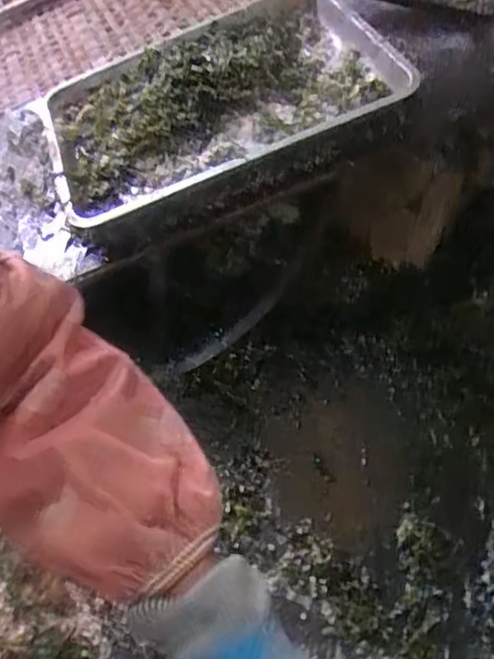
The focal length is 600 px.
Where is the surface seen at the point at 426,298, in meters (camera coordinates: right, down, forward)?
(0.217, -0.038, 0.728)

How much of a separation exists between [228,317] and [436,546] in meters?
0.32

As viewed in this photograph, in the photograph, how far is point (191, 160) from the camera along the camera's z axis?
2.166 ft

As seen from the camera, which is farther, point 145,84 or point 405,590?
point 145,84

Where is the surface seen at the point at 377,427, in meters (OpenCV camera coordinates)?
(0.137, 0.102, 0.636)

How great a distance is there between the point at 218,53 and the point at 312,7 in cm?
17.3

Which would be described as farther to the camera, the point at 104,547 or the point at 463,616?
the point at 463,616

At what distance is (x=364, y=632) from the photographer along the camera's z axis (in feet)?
1.67

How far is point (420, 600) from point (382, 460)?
13.2cm

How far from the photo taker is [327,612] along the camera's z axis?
0.52m

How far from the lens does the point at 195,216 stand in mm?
613

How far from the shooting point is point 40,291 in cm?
35.9

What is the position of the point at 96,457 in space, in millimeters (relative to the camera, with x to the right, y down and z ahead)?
(-81, 68, 321)

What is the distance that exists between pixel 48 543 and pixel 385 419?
404 millimetres

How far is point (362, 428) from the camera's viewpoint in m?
0.64

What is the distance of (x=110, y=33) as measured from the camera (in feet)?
3.05

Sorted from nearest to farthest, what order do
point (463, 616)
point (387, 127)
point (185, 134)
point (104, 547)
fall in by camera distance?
1. point (104, 547)
2. point (463, 616)
3. point (387, 127)
4. point (185, 134)

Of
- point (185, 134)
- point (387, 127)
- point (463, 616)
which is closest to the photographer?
point (463, 616)

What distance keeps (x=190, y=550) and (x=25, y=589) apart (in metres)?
0.25

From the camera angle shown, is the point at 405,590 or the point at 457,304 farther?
the point at 457,304

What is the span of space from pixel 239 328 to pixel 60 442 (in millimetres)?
390

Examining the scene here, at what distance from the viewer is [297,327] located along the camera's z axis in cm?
70.8

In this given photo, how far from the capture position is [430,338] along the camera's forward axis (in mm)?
672
